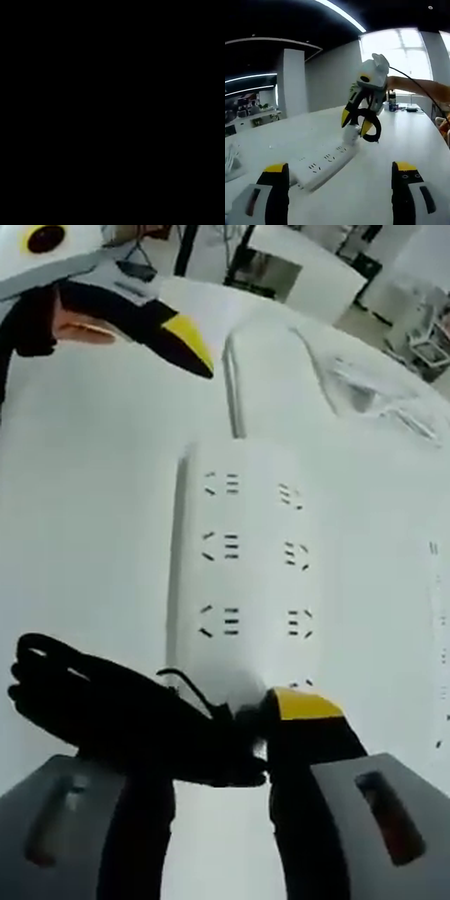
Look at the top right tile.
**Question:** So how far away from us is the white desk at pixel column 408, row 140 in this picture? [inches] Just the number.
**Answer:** 10.9

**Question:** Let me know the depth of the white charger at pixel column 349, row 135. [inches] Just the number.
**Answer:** 10.2

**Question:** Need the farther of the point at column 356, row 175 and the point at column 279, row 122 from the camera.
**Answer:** point at column 279, row 122

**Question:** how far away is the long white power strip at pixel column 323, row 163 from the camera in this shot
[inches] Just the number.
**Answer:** 7.5

